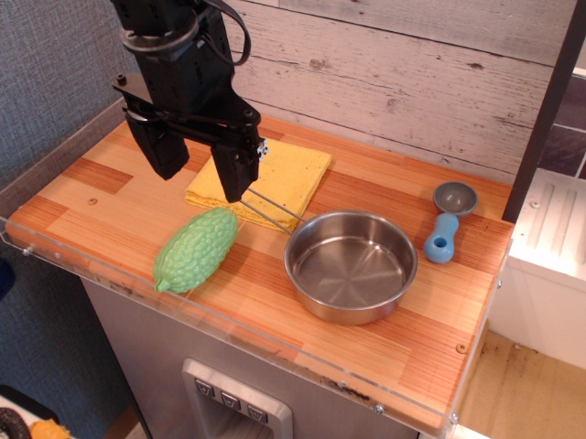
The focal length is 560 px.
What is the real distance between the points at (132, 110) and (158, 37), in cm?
7.6
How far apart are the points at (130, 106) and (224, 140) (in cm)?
7.7
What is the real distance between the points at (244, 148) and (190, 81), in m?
0.046
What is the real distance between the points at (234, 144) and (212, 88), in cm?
3.6
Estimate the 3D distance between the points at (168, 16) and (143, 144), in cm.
10.3
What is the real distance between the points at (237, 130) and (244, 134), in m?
0.005
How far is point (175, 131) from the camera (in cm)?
33.7
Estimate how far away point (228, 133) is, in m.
0.310
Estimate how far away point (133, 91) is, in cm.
32.8
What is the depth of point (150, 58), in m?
0.275
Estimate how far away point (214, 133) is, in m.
0.323
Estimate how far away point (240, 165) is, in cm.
32.0
